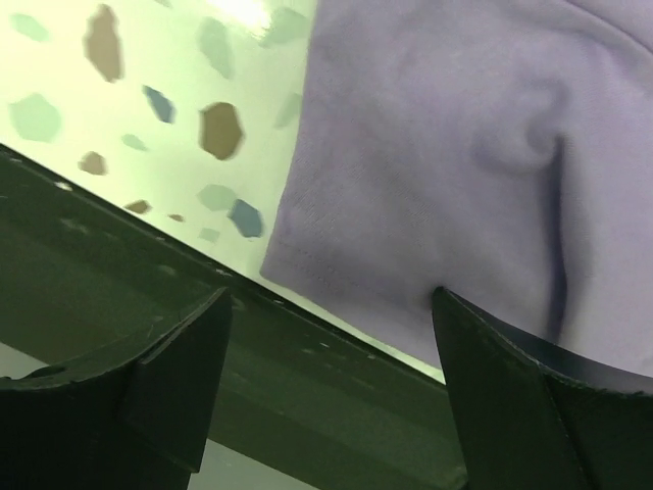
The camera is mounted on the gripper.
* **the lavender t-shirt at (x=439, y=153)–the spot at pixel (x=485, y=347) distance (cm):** 6
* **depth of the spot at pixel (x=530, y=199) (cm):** 12
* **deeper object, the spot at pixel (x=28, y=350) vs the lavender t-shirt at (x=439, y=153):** spot at pixel (x=28, y=350)
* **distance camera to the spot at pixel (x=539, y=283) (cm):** 14
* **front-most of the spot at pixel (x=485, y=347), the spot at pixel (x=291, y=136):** spot at pixel (x=485, y=347)
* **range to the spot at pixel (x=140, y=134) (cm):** 13
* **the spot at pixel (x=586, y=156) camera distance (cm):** 11
